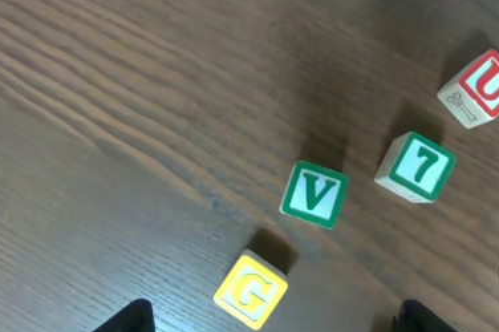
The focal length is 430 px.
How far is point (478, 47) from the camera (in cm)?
27.2
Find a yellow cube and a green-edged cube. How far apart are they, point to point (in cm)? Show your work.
Yellow cube: pixel (255, 286), depth: about 22.9 cm
Green-edged cube: pixel (316, 186), depth: about 23.3 cm
Offset across the image: about 6.2 cm
Depth offset = 23.3 - 22.9 = 0.4 cm
Total distance = sqrt(offset across the image^2 + depth offset^2) = sqrt(6.2^2 + 0.4^2) = 6.2 cm
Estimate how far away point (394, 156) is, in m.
0.243
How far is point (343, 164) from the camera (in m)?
0.265
